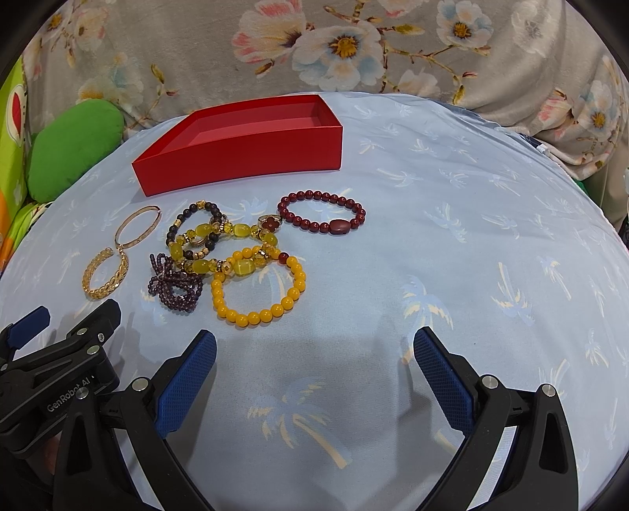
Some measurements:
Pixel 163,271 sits 15 centimeters from the camera.
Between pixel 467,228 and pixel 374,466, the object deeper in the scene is pixel 467,228.
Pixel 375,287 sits 15 centimeters from the camera.
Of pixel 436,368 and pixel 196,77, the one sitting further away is pixel 196,77.
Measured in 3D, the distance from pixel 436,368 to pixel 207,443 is 11 centimeters.
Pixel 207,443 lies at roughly 9 centimeters from the camera.
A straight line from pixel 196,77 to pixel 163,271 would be 58 centimeters long.
